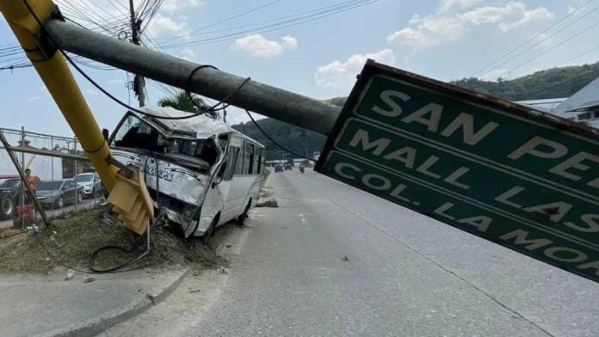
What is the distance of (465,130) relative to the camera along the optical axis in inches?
88.7

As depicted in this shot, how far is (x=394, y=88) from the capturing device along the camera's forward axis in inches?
88.7

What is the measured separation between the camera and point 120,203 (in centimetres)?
717

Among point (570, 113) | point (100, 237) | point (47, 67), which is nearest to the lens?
point (47, 67)

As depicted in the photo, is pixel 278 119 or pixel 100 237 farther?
pixel 100 237

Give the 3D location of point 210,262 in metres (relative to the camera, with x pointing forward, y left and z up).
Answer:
(8.57, 1.57, -1.66)

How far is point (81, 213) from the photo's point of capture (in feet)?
39.2

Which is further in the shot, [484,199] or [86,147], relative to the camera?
[86,147]

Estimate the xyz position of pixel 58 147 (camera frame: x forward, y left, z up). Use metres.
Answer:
(14.56, 7.24, 0.63)

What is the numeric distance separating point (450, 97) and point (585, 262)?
4.29ft

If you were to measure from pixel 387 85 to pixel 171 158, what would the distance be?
7.07 meters

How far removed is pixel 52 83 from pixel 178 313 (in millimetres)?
2997

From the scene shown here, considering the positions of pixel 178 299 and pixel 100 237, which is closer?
pixel 178 299

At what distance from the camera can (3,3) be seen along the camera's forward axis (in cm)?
438

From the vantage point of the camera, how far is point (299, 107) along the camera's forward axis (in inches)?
121

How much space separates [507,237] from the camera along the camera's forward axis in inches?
106

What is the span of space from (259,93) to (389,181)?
42.2 inches

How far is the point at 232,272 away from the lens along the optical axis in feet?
26.8

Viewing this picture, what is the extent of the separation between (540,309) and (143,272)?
17.8 ft

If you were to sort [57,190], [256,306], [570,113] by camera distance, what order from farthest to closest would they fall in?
[570,113] > [57,190] > [256,306]

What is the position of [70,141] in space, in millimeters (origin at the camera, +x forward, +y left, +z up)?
(14945, 7056, 834)

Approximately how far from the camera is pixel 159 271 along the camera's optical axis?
7484mm

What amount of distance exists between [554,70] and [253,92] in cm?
6730
